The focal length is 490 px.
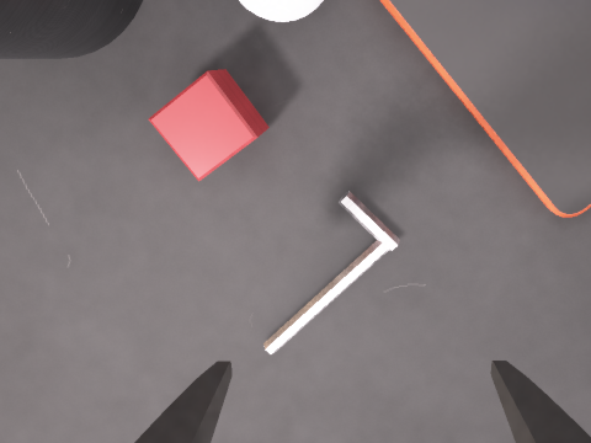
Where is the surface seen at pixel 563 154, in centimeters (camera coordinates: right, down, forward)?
(11.1, -2.8, 19.8)

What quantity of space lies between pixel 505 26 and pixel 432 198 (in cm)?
7.5

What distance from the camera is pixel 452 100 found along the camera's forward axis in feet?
0.669

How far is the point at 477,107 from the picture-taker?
0.642 ft

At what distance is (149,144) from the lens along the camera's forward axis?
8.85 inches

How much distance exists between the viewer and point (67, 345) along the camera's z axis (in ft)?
0.866

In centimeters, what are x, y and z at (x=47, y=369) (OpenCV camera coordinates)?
(-13.1, 7.9, 27.0)

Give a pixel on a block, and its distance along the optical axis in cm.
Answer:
(208, 122), 18.8 cm

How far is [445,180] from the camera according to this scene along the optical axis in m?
0.215

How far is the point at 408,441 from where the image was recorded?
261 mm

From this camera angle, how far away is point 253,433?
27.0 cm

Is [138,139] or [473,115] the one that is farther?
[138,139]

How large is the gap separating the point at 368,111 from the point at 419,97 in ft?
0.072

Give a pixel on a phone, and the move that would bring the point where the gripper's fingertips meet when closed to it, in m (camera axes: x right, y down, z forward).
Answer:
(559,87), offset (0.082, -0.105, 0.016)

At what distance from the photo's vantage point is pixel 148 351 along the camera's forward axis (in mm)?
260

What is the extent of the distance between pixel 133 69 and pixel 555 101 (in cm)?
17.6

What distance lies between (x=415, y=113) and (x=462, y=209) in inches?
1.91

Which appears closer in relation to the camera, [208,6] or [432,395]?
[208,6]

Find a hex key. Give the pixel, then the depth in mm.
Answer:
[345, 276], 228 mm
